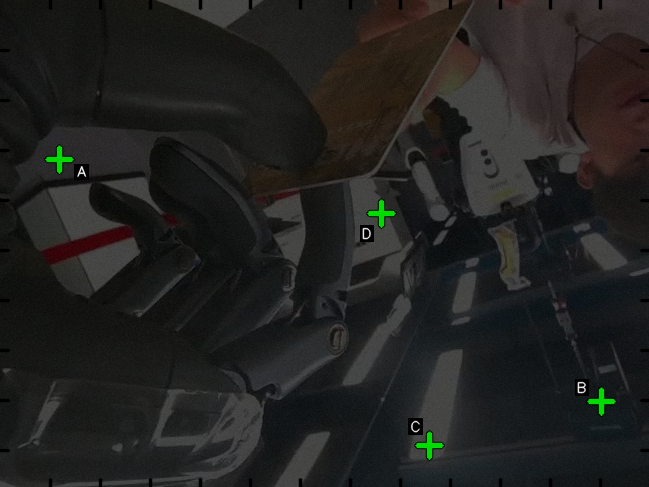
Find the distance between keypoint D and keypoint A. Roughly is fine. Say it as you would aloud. four hundred thirty-four centimetres
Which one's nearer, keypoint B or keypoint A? keypoint B
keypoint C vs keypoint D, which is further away keypoint D
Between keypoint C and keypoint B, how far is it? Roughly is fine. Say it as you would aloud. one hundred twelve centimetres
